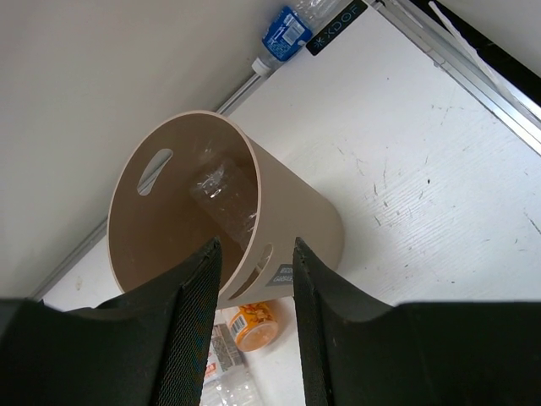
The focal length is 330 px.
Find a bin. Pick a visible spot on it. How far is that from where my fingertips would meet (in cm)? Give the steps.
Where the fingertips would meet: at (256, 245), depth ≈ 14.9 cm
Bin: at (304, 212), depth ≈ 33.3 cm
Ahead = object depth - fingertip depth = 33.3 - 14.9 = 18.4 cm
Right of the fingertips ≈ 4.0 cm
Down from the fingertips ≈ -1.2 cm
Straight-line distance = √(ahead² + right² + down²) = √(18.4² + 4.0² + (-1.2)²) = 18.9 cm
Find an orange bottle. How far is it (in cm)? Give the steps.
Pixel: (254, 323)
Edges: (231, 336), (274, 316)
Size in pixels = √((274 - 231)² + (336 - 316)²) = 47 px
Real size ≈ 6.3 cm
Distance from the camera = focal length · real size / size in pixels = 330 · 6.3 / 47 = 44.2 cm
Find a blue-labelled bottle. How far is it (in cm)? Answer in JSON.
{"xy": [292, 25], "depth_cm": 53.9}
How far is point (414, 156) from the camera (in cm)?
43.9
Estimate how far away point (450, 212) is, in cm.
40.3
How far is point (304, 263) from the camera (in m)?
0.110
